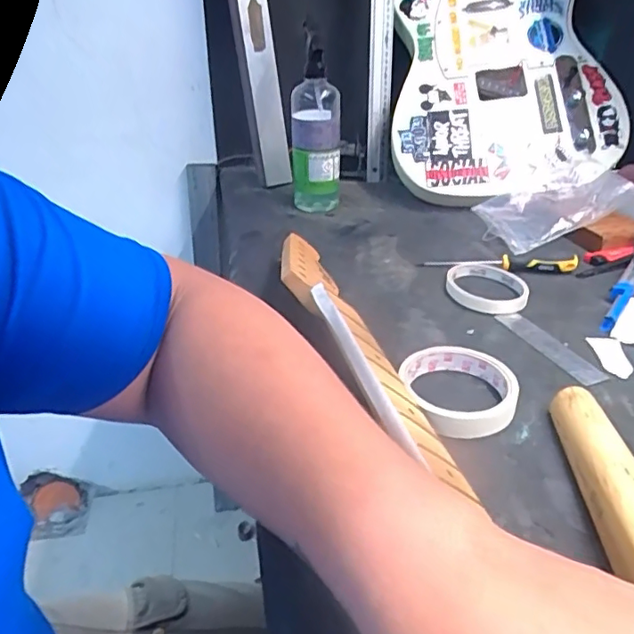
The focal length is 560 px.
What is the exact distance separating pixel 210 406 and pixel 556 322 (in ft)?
1.203

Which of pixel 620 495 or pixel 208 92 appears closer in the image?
pixel 620 495

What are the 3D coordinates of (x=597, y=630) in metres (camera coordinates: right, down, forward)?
(0.087, 0.097, 0.172)

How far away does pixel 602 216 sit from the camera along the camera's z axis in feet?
2.182

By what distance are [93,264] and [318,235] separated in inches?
17.18

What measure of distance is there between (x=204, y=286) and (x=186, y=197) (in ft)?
2.095

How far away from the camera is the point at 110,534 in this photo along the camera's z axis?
4.162 feet

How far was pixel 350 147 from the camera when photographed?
37.06 inches

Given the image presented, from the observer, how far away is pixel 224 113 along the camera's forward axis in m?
0.926

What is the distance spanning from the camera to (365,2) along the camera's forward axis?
0.859 metres

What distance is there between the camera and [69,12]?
0.829 meters

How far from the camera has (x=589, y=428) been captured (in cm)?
37.0

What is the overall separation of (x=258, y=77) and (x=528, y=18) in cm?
40.8

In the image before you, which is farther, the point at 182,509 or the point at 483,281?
the point at 182,509

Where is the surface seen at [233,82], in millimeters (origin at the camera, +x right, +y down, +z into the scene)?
(-130, -366, 871)

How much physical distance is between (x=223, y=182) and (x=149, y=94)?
0.590 feet

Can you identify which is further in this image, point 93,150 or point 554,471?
point 93,150

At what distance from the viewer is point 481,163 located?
769 mm

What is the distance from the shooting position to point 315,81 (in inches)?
28.25

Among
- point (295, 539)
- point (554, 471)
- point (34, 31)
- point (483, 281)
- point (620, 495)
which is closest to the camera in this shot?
point (295, 539)

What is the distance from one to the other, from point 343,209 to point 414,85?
0.212 m

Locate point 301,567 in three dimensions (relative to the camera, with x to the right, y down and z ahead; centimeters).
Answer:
(-0.9, 13.7, 30.4)

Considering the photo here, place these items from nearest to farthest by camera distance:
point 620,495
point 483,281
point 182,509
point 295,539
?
point 295,539
point 620,495
point 483,281
point 182,509
